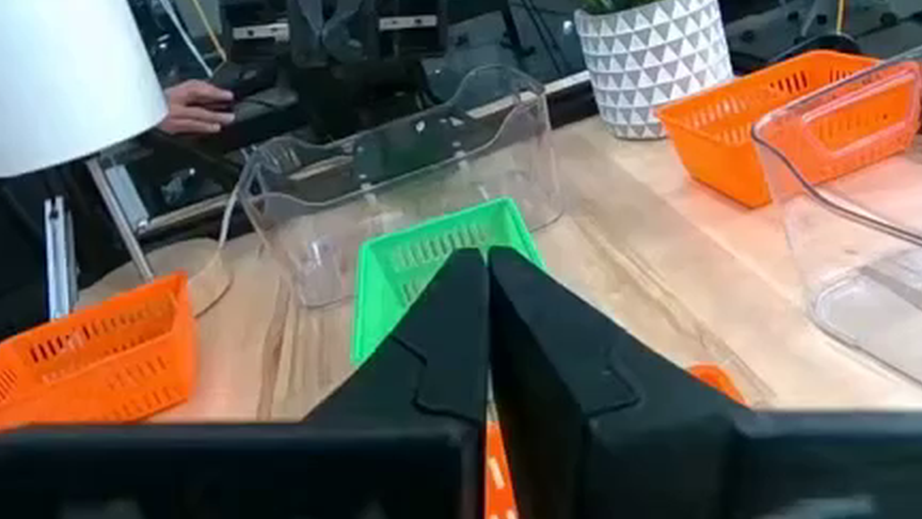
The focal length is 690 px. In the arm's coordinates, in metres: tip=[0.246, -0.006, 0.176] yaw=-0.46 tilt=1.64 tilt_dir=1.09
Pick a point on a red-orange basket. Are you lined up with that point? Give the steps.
Red-orange basket: pixel (99, 368)
Going straight down, the gripper lands: below the picture
Gap right in the picture ≈ -0.254 m
Gap up in the picture ≈ 0.263 m
Picture right, in the arm's axes = (cos(yaw), sin(yaw)) = (cos(-0.46), sin(-0.46)) = (0.896, -0.444)
Picture up, in the arm's axes = (-sin(yaw), cos(yaw)) = (0.444, 0.896)
Move = gap right * picture right + gap up * picture up = -0.254 * (0.896, -0.444) + 0.263 * (0.444, 0.896) = (-0.111, 0.348) m
New position = tip + move = (0.246, -0.006) + (-0.111, 0.348) = (0.135, 0.342) m
Length of the move = sqrt((-0.111)^2 + 0.348^2) = 0.365 m
Lined up (within 0.02 m)? 0.365 >= 0.02, so no
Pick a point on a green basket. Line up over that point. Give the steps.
Green basket: pixel (402, 255)
Going straight down, the gripper lands: below the picture
Gap right in the picture ≈ -0.065 m
Gap up in the picture ≈ 0.320 m
Picture right, in the arm's axes = (cos(yaw), sin(yaw)) = (cos(-0.46), sin(-0.46)) = (0.896, -0.444)
Picture up, in the arm's axes = (-sin(yaw), cos(yaw)) = (0.444, 0.896)
Move = gap right * picture right + gap up * picture up = -0.065 * (0.896, -0.444) + 0.320 * (0.444, 0.896) = (0.084, 0.316) m
New position = tip + move = (0.246, -0.006) + (0.084, 0.316) = (0.330, 0.310) m
Length of the move = sqrt(0.084^2 + 0.316^2) = 0.327 m
Lined up to begin with (within 0.02 m)? 0.327 >= 0.02, so no
